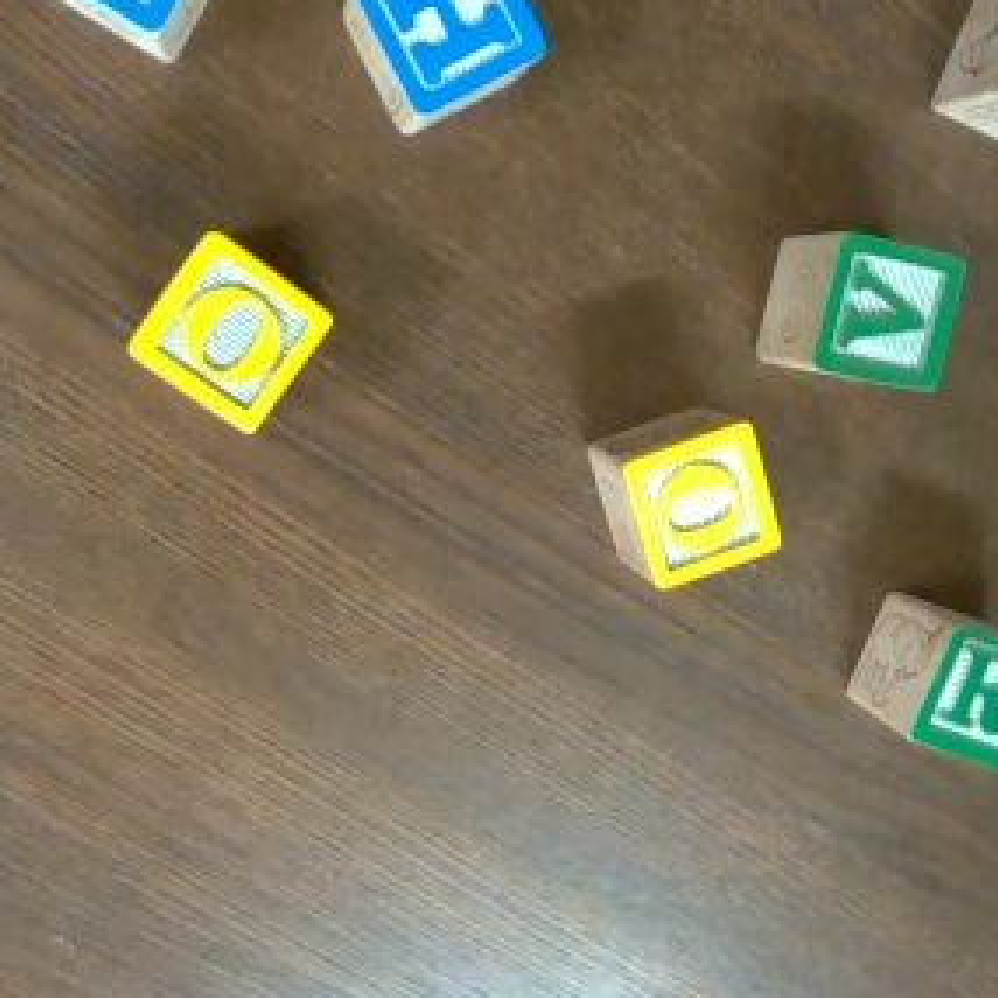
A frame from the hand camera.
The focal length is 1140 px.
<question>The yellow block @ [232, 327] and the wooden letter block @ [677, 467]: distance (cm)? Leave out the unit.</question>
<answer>9.8</answer>
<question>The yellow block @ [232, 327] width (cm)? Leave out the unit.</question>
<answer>3.0</answer>
